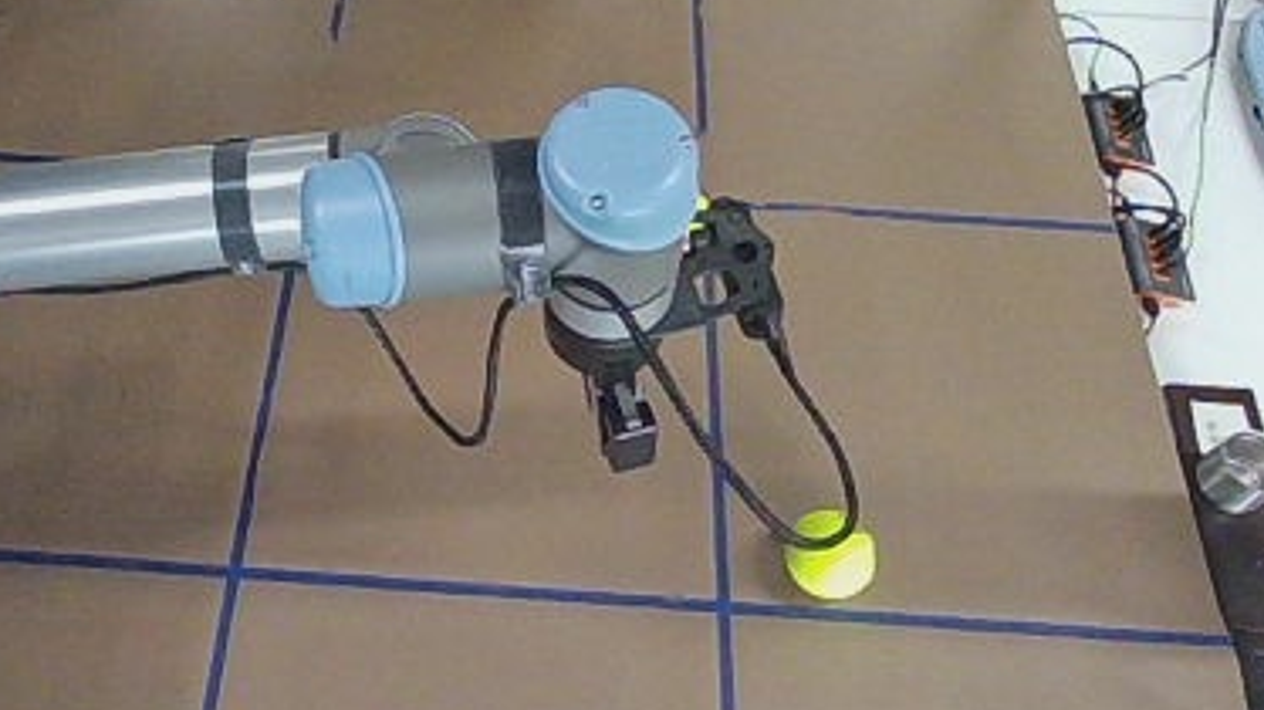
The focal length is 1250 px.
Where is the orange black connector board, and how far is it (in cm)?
(1150, 224), 129.9 cm
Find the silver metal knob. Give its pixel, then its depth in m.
(1238, 475), 1.079 m
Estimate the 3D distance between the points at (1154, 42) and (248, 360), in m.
1.14
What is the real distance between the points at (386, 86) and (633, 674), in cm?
64.3
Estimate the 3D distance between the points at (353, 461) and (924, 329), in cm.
53.7
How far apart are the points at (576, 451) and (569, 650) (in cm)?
17.2
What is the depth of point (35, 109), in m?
1.30
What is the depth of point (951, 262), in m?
1.20
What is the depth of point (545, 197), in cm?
59.5
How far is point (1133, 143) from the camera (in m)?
1.37
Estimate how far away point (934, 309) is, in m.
1.17
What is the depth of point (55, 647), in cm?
98.5
